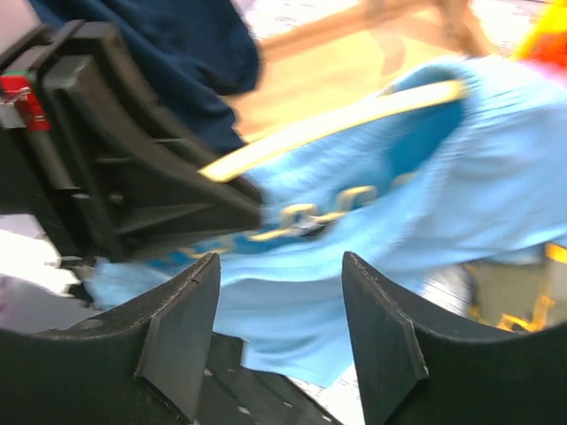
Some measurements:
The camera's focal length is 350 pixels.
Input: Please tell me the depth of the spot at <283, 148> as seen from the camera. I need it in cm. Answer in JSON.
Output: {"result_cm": 17.8}
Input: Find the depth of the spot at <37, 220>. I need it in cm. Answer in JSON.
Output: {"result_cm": 14.7}
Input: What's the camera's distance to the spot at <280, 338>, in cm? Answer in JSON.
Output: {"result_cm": 43.9}
